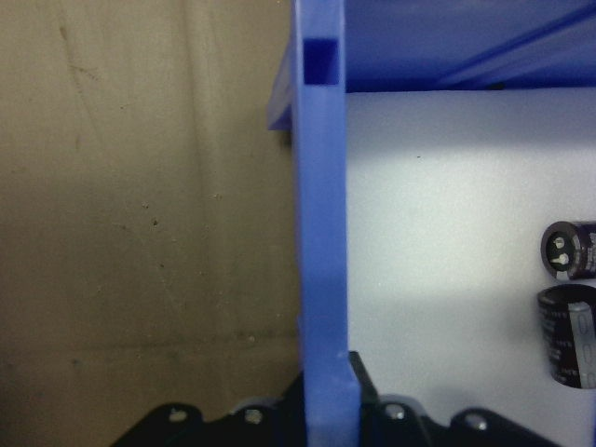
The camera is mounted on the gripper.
Who is nearer to the camera, pixel x=70, y=369 or the capacitor bin at x=320, y=279?
=> the capacitor bin at x=320, y=279
how far the capacitor bin at x=320, y=279 from pixel x=466, y=135
=> about 16.4 cm
Which is nearer to the camera, would you say: pixel x=363, y=125 or pixel x=221, y=364?
=> pixel x=363, y=125
What's the z-distance of pixel x=128, y=108 from the camera?
=> about 24.0 cm
Please estimate how far pixel x=363, y=125 lies from pixel x=278, y=18.
=> about 7.7 cm
